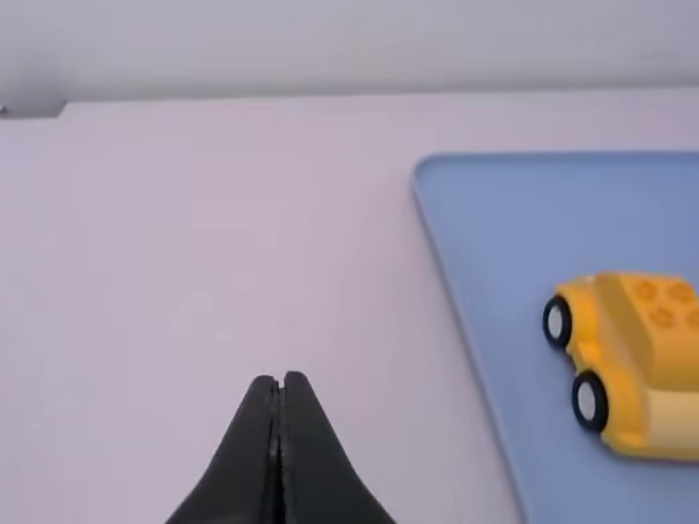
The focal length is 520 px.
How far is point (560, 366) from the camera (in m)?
0.281
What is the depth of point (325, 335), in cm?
30.1
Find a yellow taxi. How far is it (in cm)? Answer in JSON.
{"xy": [645, 353], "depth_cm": 22.8}
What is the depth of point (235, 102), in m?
0.531
